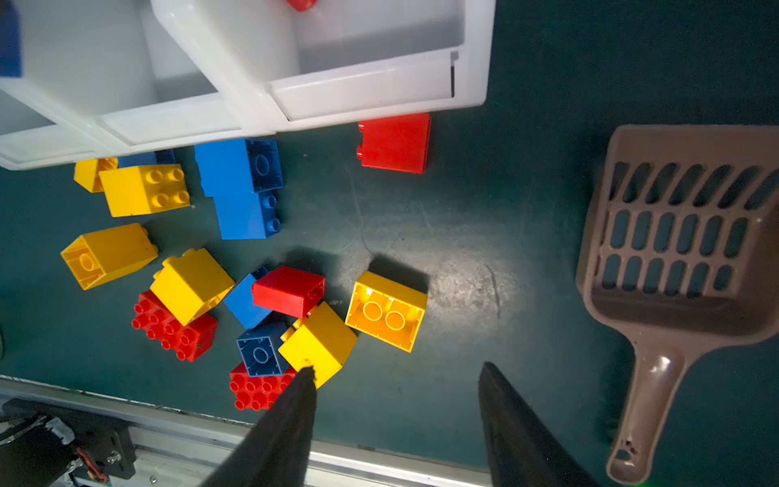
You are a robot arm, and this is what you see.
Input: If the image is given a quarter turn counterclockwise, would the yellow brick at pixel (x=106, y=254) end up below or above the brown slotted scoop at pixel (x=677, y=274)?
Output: Below
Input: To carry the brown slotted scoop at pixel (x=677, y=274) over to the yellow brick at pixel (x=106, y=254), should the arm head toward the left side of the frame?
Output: Yes
